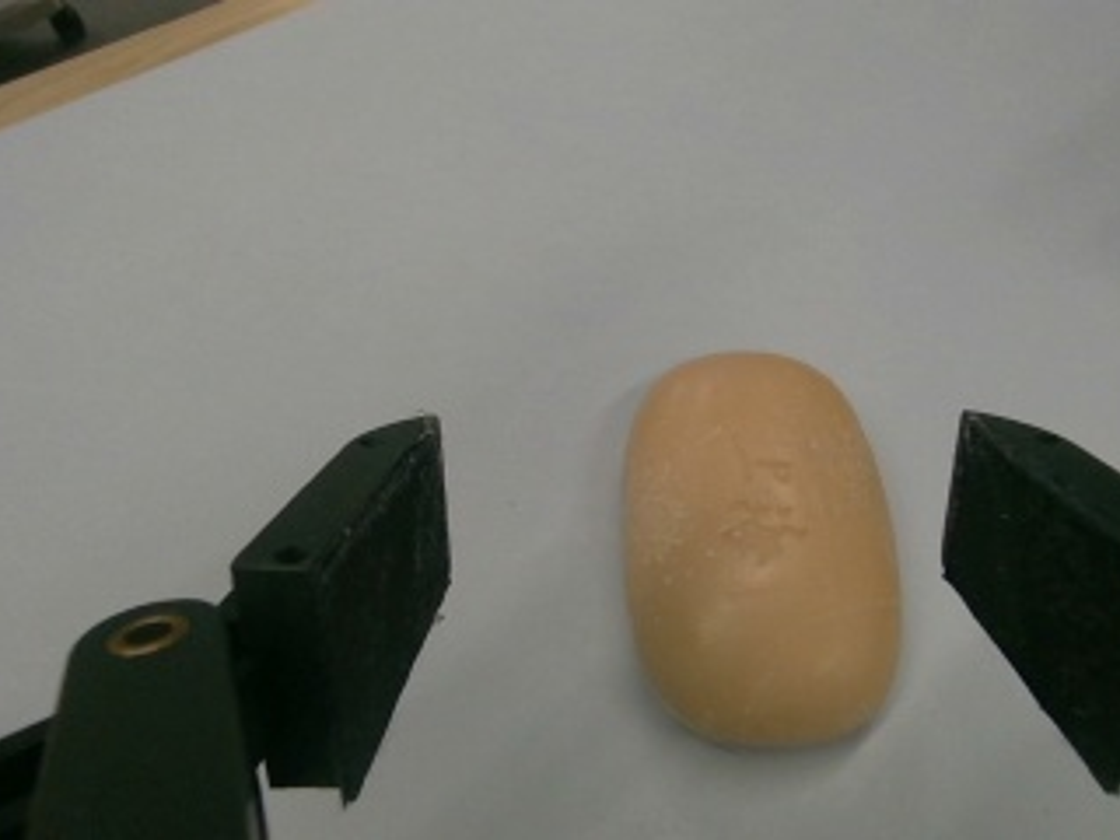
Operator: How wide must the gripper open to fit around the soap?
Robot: 5.6 centimetres.
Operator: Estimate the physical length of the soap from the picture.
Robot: 8.8 centimetres.
